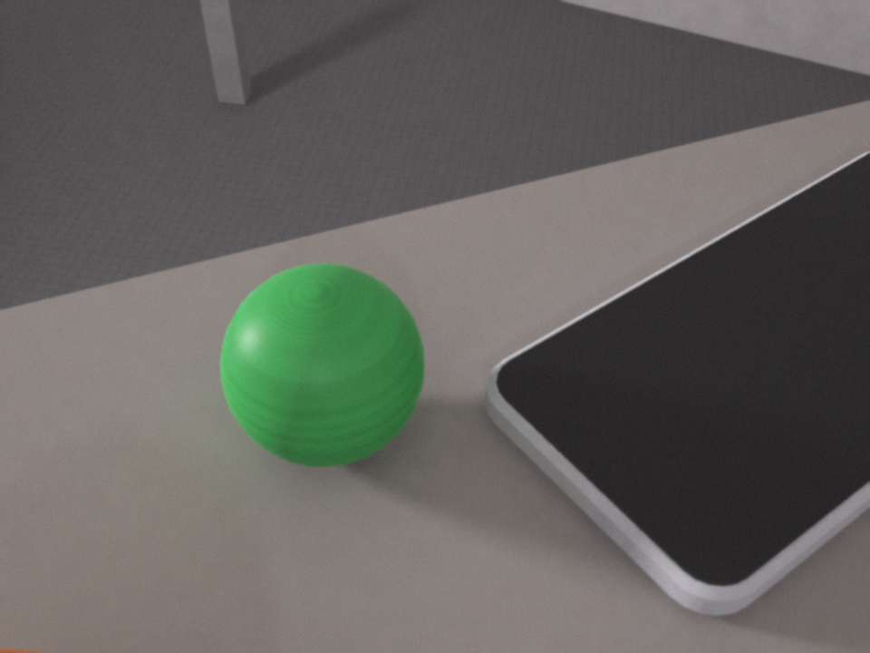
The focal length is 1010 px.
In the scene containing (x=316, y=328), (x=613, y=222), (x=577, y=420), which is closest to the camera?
(x=316, y=328)

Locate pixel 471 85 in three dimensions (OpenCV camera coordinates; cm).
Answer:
(8.1, -53.2, 223.0)

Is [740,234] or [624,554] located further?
[740,234]

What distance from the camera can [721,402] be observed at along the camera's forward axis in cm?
20.7

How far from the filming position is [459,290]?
0.796 ft

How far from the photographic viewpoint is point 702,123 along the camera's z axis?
2.122 metres

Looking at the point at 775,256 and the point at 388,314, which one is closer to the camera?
the point at 388,314

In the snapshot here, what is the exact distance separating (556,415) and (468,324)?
39mm

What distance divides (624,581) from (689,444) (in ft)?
0.101

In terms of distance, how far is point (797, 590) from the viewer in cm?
18.6

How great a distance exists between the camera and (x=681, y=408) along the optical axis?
0.206 m

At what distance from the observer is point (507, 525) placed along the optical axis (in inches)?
7.72

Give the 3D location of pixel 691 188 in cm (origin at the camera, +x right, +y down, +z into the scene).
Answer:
(6.9, -3.7, 27.0)

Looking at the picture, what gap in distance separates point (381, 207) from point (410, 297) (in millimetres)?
1708

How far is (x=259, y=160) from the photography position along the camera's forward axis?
2.041m

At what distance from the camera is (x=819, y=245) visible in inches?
9.49

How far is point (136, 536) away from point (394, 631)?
54 mm
